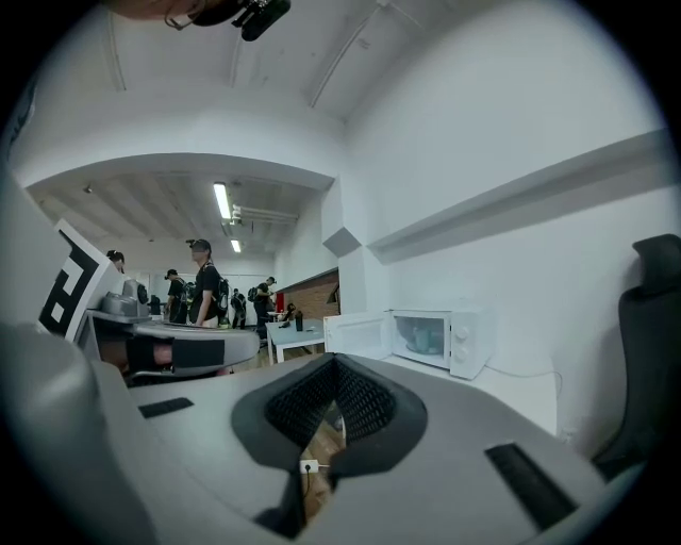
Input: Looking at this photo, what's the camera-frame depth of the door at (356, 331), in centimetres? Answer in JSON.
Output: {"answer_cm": 71}
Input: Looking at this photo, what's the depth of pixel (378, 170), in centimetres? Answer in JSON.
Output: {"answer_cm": 109}
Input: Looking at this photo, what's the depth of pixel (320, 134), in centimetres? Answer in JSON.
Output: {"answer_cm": 135}
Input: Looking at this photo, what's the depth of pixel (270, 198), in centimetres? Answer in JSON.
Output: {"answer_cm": 303}
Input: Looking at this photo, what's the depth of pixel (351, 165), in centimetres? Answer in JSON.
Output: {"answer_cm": 140}
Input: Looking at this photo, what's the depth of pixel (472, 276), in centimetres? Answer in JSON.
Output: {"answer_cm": 70}
